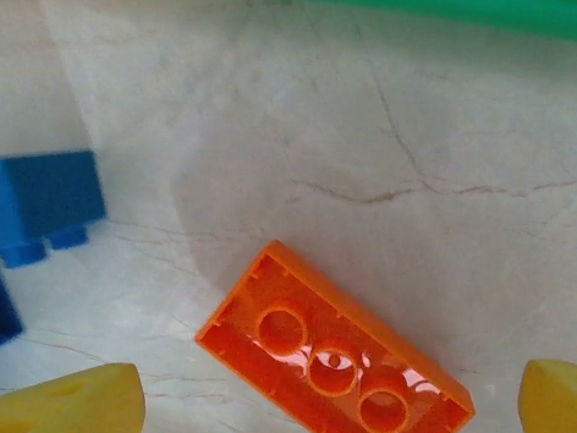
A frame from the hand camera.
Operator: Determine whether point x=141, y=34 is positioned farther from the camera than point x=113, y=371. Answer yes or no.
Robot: Yes.
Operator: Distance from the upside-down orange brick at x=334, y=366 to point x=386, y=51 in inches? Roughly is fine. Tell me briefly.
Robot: Roughly 3 inches in a straight line.
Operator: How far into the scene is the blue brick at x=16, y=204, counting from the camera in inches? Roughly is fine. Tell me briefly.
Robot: About 4 inches from the camera.
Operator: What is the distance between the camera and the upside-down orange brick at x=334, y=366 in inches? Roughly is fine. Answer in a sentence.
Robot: The depth is 5 inches.
